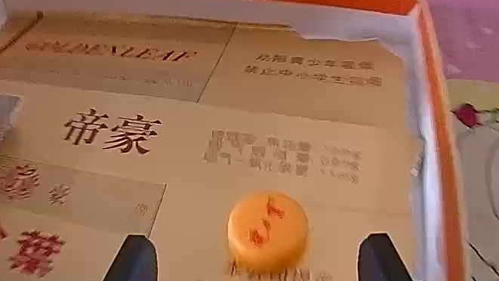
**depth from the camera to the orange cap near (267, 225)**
~16.6 cm

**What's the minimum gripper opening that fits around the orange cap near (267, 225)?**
~2.9 cm

